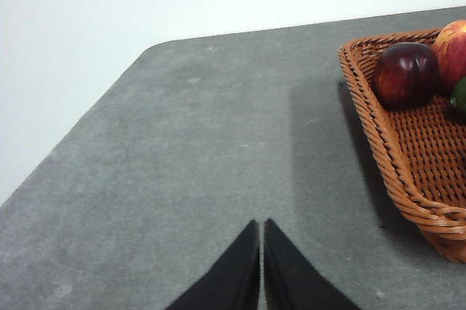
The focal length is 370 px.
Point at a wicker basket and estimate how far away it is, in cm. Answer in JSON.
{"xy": [420, 145], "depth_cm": 32.1}
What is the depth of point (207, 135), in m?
0.403
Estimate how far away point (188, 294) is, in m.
0.080
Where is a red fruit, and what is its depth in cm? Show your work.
Pixel: (405, 77)
Edges: (402, 43), (406, 107)
Span in the image = √((406 - 402)² + (107 - 43)²) = 64 px
True span ≈ 6.1 cm
Distance from the camera = focal length · true span / span in the image = 370 · 6.1 / 64 = 35.3 cm
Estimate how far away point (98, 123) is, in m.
0.462
